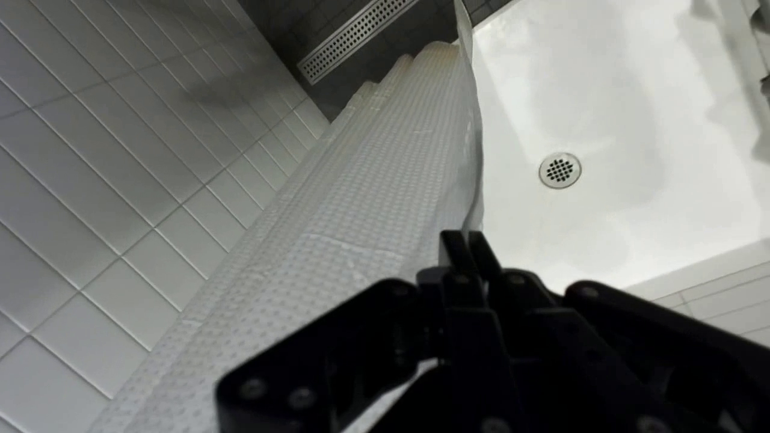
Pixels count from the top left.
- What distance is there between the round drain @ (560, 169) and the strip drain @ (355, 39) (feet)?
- 2.3 feet
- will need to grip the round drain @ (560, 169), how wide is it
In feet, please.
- 0.4 feet
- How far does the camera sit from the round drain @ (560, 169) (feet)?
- 4.2 feet
